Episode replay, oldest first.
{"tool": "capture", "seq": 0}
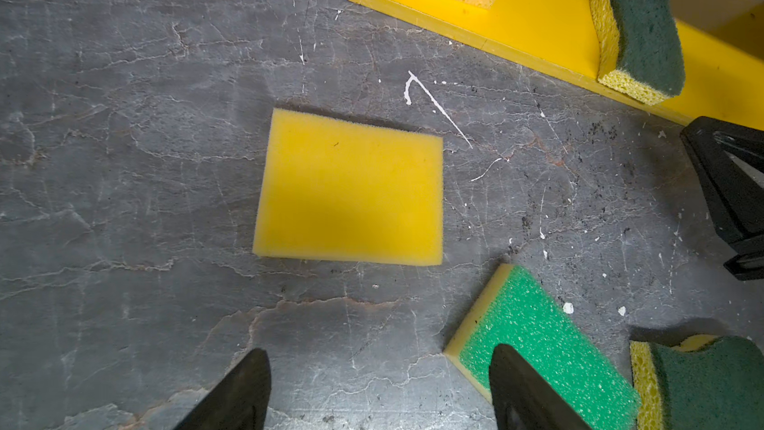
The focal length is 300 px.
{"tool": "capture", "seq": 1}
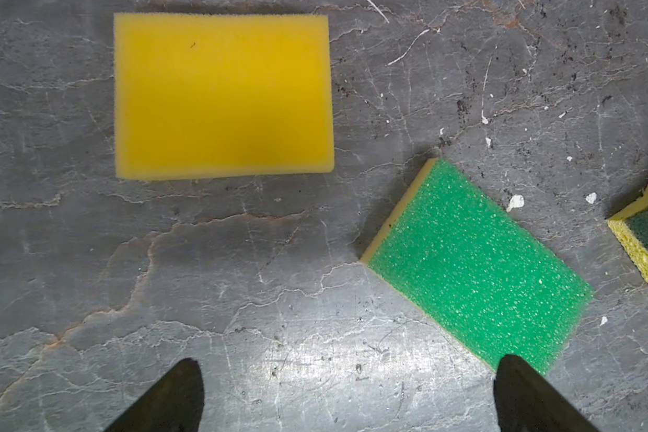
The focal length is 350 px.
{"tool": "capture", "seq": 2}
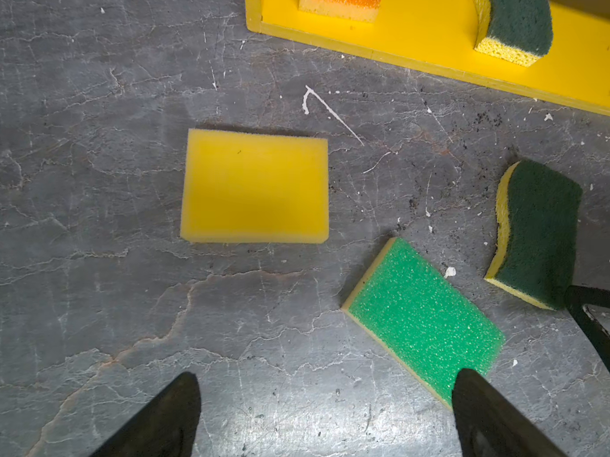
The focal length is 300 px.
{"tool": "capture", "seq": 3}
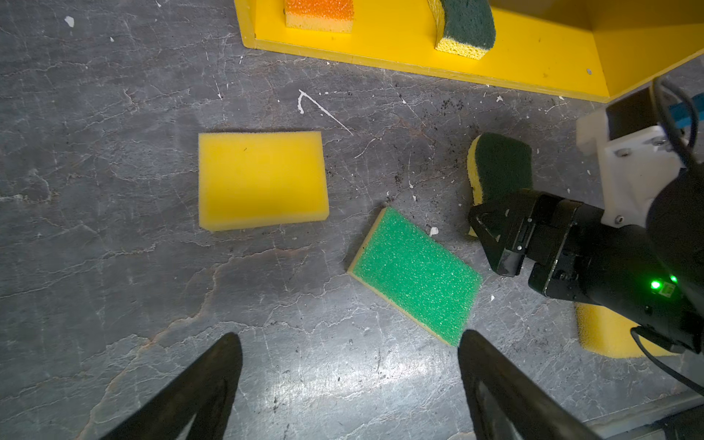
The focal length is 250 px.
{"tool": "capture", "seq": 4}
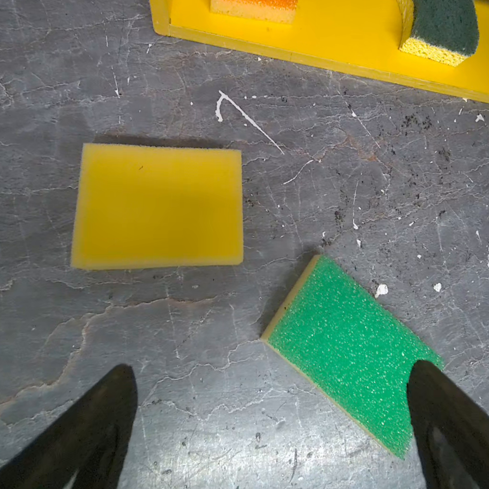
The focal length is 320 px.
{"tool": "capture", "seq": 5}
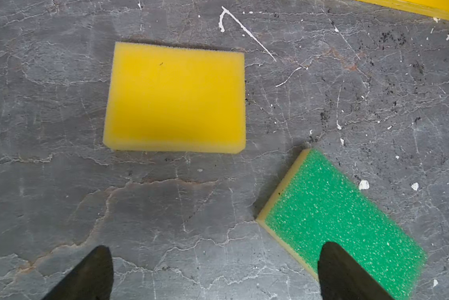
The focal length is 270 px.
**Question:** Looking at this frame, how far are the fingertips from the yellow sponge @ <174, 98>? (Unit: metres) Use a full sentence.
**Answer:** The separation between the fingertips and the yellow sponge @ <174, 98> measures 0.118 m.

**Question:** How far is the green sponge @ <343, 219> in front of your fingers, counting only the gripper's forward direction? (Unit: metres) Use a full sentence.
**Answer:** Only counting the approach direction, the green sponge @ <343, 219> is forward of the fingertip plane by 0.083 m.

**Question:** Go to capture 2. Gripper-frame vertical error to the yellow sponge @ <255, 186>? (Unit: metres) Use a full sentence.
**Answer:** In the gripper's frame, the yellow sponge @ <255, 186>'s up/down displacement from the approach line is 0.017 m up.

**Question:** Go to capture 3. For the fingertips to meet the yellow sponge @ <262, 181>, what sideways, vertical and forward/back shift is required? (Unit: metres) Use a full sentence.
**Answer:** In gripper coordinates, the offset from the fingertips to the yellow sponge @ <262, 181> is 0.069 m to the left, 0.018 m up and 0.127 m forward.

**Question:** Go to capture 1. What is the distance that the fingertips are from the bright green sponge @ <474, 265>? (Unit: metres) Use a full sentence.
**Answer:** The separation between the fingertips and the bright green sponge @ <474, 265> measures 0.116 m.

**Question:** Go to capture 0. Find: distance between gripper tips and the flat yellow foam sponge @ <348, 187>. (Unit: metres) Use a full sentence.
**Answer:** The separation between the fingertips and the flat yellow foam sponge @ <348, 187> measures 0.087 m.

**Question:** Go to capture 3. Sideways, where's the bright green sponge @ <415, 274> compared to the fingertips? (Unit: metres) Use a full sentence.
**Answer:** The left/right displacement of the bright green sponge @ <415, 274> relative to the tool tip is 0.061 m to the right.

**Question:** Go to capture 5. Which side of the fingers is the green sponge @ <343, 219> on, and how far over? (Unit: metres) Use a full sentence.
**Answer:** The off-center distance of the green sponge @ <343, 219> from the gripper centerline is 0.098 m to the right.

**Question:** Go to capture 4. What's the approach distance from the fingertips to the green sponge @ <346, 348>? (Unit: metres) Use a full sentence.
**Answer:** The green sponge @ <346, 348> lies ahead of the gripper tips, along the gripper axis, by 0.089 m.

